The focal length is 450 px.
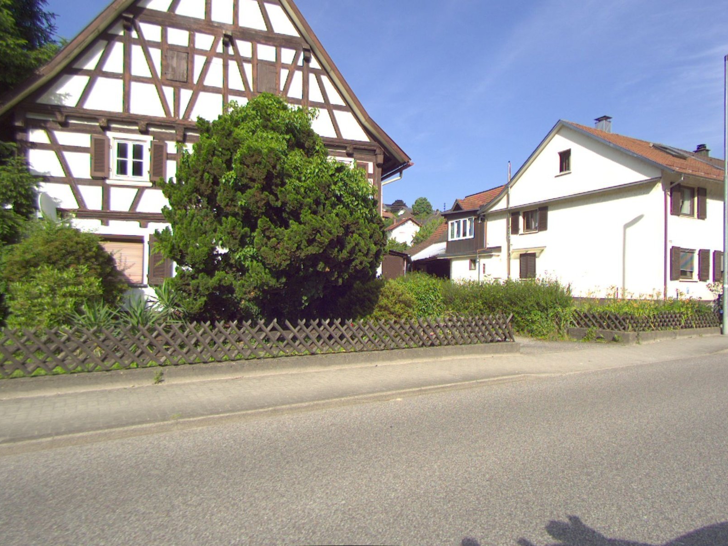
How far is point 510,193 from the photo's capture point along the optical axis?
2535cm

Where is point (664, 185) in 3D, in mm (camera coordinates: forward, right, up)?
(18580, 12210, 3403)

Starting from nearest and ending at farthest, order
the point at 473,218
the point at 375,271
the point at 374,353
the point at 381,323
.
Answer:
the point at 374,353
the point at 381,323
the point at 375,271
the point at 473,218

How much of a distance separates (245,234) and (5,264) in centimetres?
456

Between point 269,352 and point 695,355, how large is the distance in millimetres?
8563

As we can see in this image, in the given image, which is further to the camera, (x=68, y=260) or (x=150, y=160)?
(x=150, y=160)

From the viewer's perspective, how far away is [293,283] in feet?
27.1

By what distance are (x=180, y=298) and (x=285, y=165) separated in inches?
112

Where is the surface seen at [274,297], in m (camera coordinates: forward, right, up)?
(9.07, -1.84, -0.48)

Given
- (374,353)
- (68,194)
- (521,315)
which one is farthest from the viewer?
(521,315)

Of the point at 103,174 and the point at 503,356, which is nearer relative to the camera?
the point at 503,356

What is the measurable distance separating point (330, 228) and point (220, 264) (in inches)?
101

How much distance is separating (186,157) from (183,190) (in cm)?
55

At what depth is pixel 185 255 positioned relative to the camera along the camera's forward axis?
23.8ft

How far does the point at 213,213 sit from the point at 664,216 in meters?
18.4

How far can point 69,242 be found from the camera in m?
8.66

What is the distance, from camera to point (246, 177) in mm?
6937

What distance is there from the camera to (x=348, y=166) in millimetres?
7911

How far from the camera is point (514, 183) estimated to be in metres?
25.2

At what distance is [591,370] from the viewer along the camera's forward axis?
24.6 ft

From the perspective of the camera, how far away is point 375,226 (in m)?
8.40

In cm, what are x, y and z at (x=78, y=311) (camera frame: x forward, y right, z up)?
(745, -485, -63)

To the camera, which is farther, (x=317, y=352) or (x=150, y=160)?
(x=150, y=160)
